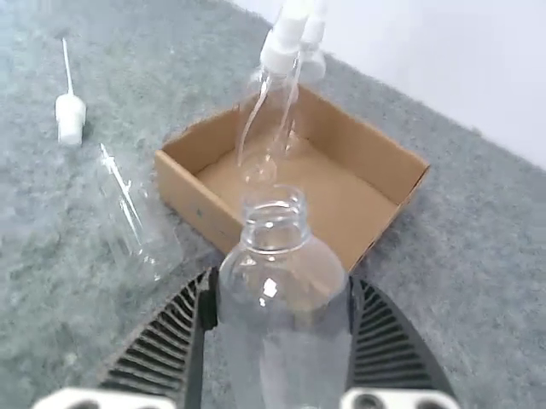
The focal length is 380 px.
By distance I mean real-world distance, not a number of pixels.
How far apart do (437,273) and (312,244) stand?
0.226 metres

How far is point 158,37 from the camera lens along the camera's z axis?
17.15 inches

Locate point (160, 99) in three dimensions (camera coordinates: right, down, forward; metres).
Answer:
(-0.118, -0.104, 0.377)

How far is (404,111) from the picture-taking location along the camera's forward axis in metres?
0.442

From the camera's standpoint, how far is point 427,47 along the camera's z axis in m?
0.416

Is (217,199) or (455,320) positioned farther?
(455,320)

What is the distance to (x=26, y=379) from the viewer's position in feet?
0.712

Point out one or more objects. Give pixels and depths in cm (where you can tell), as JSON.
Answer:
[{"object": "box", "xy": [199, 194], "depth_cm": 25.7}, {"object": "clear bottle", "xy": [281, 314]}]

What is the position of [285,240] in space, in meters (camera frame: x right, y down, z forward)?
(0.001, 0.011, 0.121)

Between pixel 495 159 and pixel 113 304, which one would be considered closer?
pixel 113 304

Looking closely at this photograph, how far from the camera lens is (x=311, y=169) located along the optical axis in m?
0.357

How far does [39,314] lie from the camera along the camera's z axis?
239 millimetres

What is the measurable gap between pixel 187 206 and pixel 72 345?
11.2 cm

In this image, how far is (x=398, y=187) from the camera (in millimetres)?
335

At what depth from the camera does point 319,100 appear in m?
0.340

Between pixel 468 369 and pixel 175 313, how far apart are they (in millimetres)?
249

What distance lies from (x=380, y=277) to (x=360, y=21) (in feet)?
0.981

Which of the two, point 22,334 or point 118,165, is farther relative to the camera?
point 118,165
